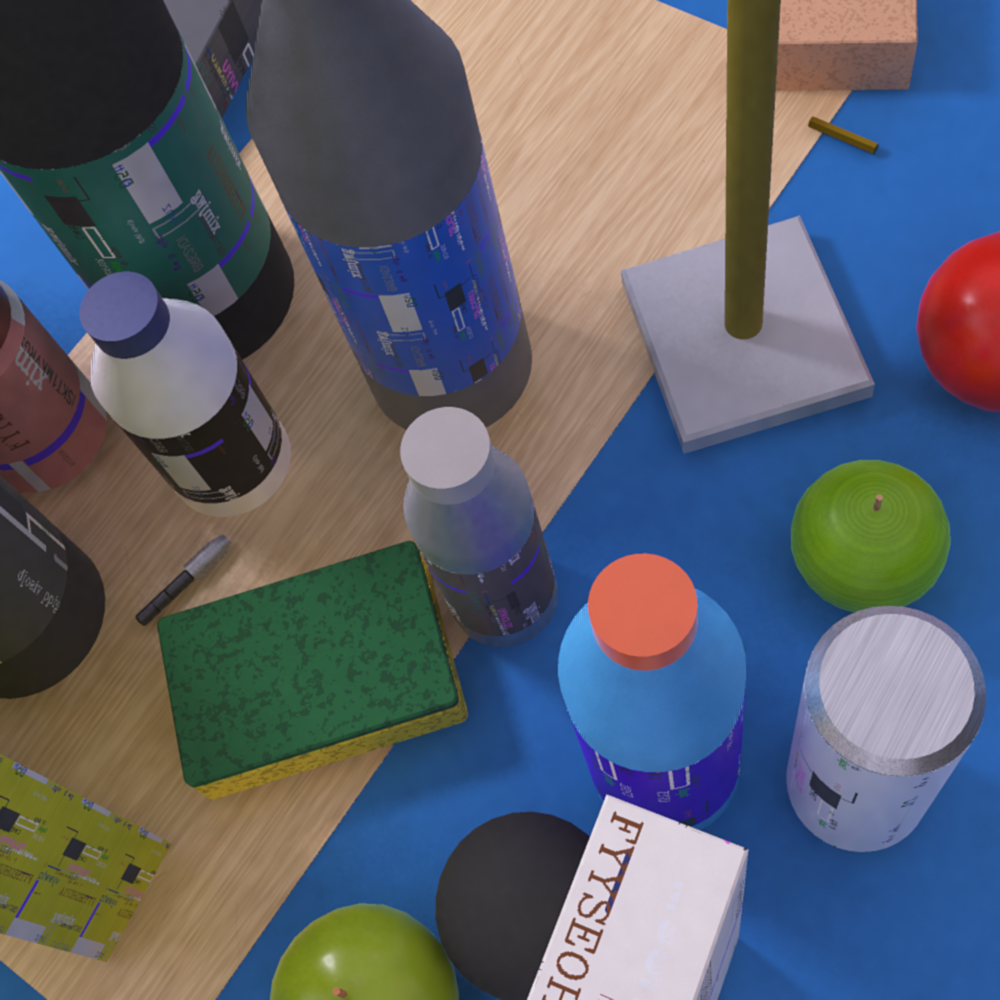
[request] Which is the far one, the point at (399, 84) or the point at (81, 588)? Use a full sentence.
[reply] Of the two, the point at (399, 84) and the point at (81, 588), the farther is the point at (81, 588).
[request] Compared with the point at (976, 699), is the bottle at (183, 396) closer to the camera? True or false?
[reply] False.
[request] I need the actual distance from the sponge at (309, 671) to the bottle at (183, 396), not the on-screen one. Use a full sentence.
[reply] As the crow flies, the sponge at (309, 671) to the bottle at (183, 396) is 11.9 centimeters.
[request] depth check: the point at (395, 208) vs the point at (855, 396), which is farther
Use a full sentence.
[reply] Between the point at (855, 396) and the point at (395, 208), the one that lies farther from the camera is the point at (855, 396).
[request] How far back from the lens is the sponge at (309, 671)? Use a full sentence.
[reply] The camera sees the sponge at (309, 671) at a depth of 55.7 centimeters.
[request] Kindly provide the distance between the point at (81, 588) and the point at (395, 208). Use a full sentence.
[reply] As the crow flies, the point at (81, 588) to the point at (395, 208) is 23.0 centimeters.
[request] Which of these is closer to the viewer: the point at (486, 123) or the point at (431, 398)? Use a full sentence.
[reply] For the point at (486, 123) versus the point at (431, 398), closer to the camera is the point at (431, 398).
